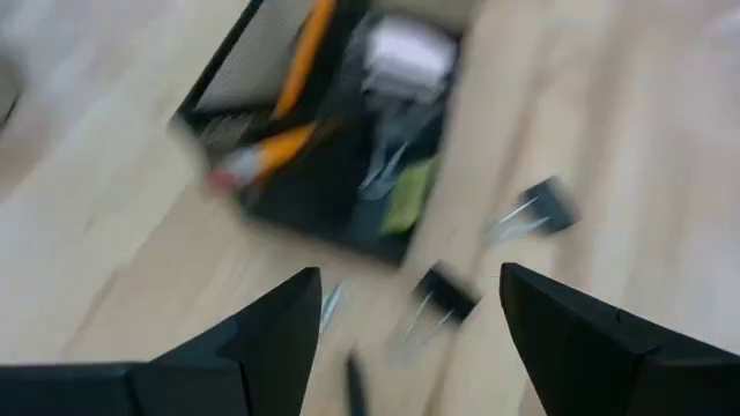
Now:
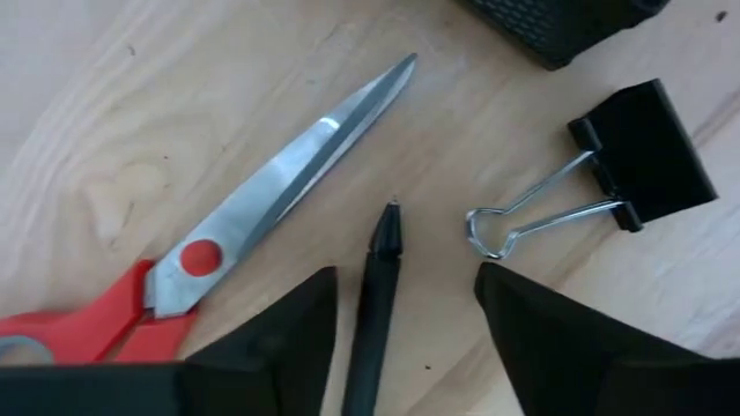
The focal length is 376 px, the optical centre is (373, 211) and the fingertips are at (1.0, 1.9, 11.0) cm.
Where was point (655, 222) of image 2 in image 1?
[471, 319]
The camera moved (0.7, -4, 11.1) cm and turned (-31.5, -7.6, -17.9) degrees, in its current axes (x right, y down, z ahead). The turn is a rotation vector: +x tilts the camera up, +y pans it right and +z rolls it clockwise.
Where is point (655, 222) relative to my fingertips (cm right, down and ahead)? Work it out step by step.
Same point in image 1: (471, 319)
Lens distortion: small
Without the rotation = (471, 319) rotated by (31.5, 7.6, 17.9) degrees = (517, 144)
Parallax in x = 517 - 655 = -138 px
Pixels from centre = 517 - 373 = 144 px
Depth = (focal length * move right - pixels from centre * move ahead) / parallax = (376 * 0.7 - 144 * 11.1) / (-138) = (263.2 - 1598.4) / (-138) = -1335.2 / (-138) = 9.7 cm
Right of the camera = (x - centre x) * depth / focal length = (655 - 373) * 9.7 / 376 = 7.3 cm
Down from the camera = (y - centre y) * depth / focal length = (222 - 211) * 9.7 / 376 = 0.3 cm
Offset = (right, down, depth) - fingertips = (7.3, 0.3, 9.7) - (1.0, 1.9, 11.0) = (6.3, -1.6, -1.3) cm
Between the fingers? no
